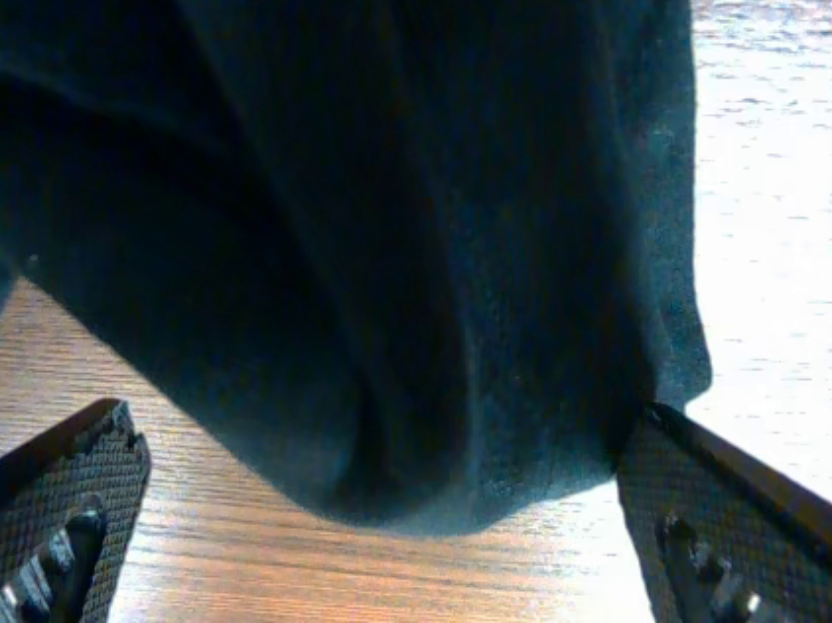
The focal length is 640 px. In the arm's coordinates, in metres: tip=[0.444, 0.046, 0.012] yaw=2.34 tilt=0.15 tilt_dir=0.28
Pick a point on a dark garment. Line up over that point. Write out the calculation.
Dark garment: pixel (304, 133)
Spot straight below the gripper: (379, 500)
Gap right in the picture ≈ -0.009 m
Gap up in the picture ≈ 0.054 m
Picture right, in the arm's axes = (cos(yaw), sin(yaw)) = (cos(2.34), sin(2.34)) = (-0.696, 0.718)
Picture up, in the arm's axes = (-sin(yaw), cos(yaw)) = (-0.718, -0.696)
Move = gap right * picture right + gap up * picture up = -0.009 * (-0.696, 0.718) + 0.054 * (-0.718, -0.696) = (-0.033, -0.044) m
Goal = tip + move = (0.444, 0.046) + (-0.033, -0.044) = (0.411, 0.002) m
Length of the move = sqrt((-0.033)^2 + (-0.044)^2) = 0.055 m
Already lined up (within 0.02 m)? 0.055 >= 0.02, so no
